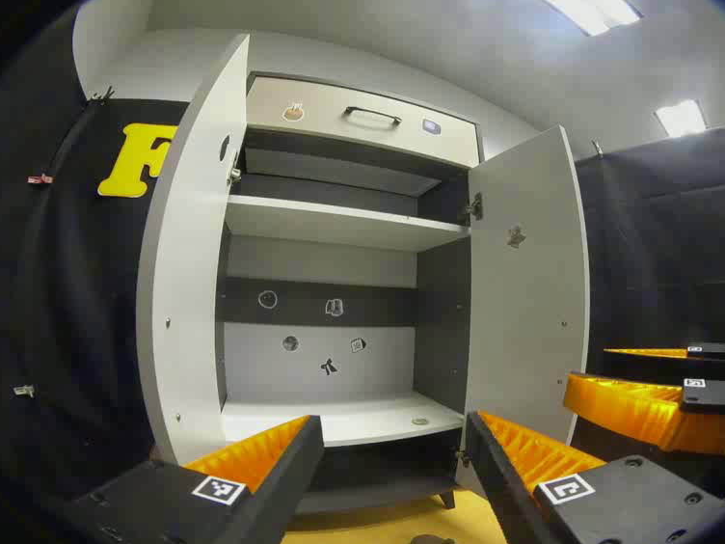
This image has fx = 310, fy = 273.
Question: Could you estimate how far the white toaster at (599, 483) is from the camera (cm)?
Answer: Can't see any white toaster.

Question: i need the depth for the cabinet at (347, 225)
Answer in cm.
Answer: Approximately 63 cm.

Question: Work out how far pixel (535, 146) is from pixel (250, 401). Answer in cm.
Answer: Approximately 87 cm.

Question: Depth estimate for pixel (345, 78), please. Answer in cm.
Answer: Approximately 183 cm.

